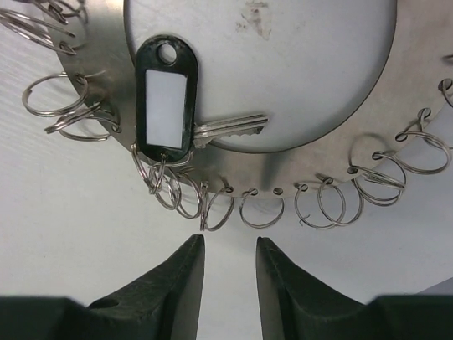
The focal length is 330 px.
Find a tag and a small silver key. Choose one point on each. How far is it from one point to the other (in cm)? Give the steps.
Tag: at (166, 79), depth ≈ 11.7 cm
Small silver key: at (251, 125), depth ≈ 13.0 cm
Gap in the image plane ≈ 3.4 cm
Depth gap = 13.0 - 11.7 = 1.3 cm
Straight-line distance = √(gap in the image plane² + depth gap²) = √(3.4² + 1.3²) = 3.6 cm
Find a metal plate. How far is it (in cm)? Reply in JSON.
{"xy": [432, 27], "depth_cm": 9.8}
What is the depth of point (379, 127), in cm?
12.4
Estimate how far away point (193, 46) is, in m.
0.111
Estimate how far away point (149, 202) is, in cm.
17.2
